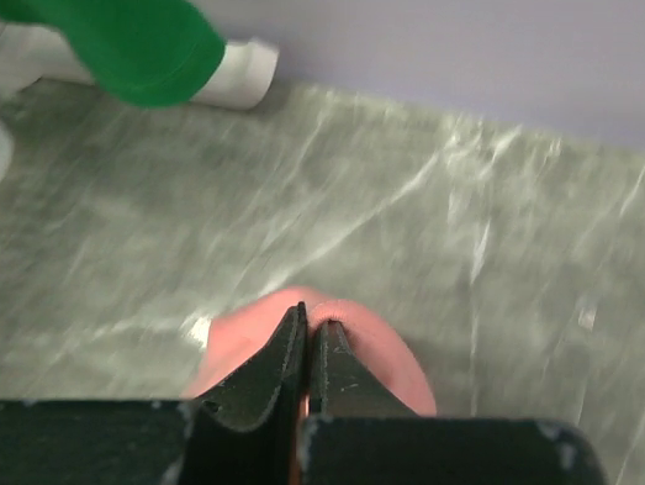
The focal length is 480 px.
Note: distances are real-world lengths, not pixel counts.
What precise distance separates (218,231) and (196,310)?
0.148ft

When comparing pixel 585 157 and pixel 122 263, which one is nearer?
pixel 585 157

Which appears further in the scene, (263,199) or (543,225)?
(263,199)

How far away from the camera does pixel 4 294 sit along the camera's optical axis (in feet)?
0.92

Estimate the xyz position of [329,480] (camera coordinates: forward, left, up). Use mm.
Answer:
(30, 0, -15)

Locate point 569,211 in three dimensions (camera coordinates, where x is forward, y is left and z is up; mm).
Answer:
(244, -127, 16)

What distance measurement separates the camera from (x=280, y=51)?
0.28 metres

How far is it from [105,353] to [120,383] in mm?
19

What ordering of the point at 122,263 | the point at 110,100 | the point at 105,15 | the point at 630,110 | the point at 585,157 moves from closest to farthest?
1. the point at 105,15
2. the point at 630,110
3. the point at 585,157
4. the point at 122,263
5. the point at 110,100

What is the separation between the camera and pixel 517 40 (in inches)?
8.38

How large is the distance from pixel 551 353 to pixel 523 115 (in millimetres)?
125

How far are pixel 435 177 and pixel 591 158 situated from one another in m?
0.08

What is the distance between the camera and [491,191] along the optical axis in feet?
0.83

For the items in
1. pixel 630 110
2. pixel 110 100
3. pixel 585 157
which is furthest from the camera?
pixel 110 100

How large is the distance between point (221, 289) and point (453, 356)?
12.6 cm

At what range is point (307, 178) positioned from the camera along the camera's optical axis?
27.1cm

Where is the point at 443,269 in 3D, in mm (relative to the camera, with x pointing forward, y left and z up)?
(246, -62, -14)

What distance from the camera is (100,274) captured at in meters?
0.28

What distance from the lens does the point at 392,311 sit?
0.802 ft

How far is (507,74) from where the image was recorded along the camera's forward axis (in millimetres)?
235

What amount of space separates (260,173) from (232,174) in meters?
0.02

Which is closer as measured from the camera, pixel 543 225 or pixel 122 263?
pixel 543 225

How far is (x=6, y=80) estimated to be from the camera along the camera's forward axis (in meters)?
0.31
